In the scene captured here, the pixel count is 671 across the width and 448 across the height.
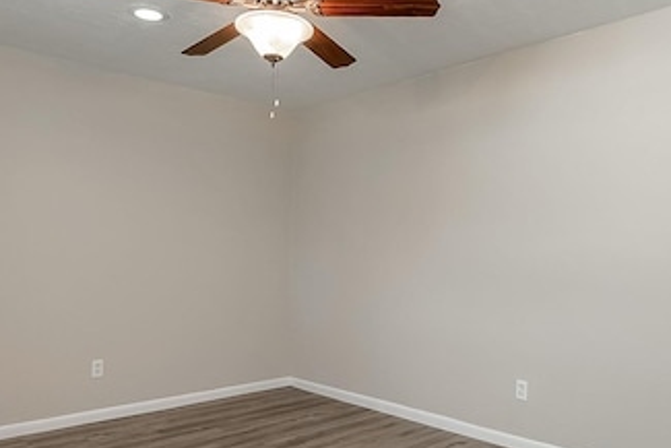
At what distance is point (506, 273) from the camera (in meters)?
3.65

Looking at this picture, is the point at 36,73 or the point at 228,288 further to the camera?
the point at 228,288

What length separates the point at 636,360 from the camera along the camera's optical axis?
9.92ft

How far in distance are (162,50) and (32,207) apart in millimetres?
1378

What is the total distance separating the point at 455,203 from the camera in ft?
13.1

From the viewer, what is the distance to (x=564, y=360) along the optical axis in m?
3.32

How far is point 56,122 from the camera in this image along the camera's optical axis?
393 cm

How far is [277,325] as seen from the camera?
5.14m

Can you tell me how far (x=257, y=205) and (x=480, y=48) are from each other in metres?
2.38

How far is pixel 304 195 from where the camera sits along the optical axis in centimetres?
516

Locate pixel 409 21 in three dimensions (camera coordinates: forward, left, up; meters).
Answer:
(3.19, -0.43, 1.14)

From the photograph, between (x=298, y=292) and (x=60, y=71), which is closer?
(x=60, y=71)

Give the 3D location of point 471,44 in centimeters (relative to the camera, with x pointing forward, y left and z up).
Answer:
(356, -87, 113)

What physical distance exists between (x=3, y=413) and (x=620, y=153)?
4.19m

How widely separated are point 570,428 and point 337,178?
269 centimetres

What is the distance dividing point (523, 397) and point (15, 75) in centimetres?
395

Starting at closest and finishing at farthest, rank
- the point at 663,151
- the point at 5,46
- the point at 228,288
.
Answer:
the point at 663,151 < the point at 5,46 < the point at 228,288

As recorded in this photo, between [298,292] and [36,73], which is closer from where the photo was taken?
[36,73]

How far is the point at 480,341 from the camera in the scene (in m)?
3.77

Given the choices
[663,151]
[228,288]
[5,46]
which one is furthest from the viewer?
[228,288]

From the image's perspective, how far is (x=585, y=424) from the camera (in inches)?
126

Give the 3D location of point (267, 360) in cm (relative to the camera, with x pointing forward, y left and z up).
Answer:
(505, 62, -127)

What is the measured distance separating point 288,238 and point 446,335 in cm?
193
